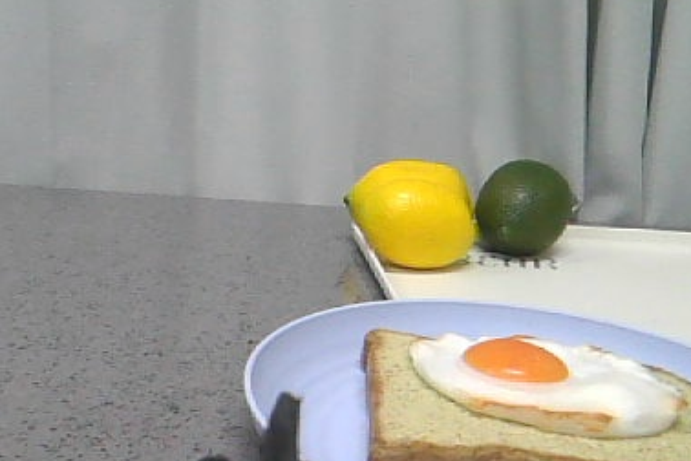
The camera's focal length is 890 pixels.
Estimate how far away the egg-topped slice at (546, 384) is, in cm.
32.6
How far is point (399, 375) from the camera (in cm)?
36.5
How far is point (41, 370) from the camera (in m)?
0.414
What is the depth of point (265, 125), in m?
0.762
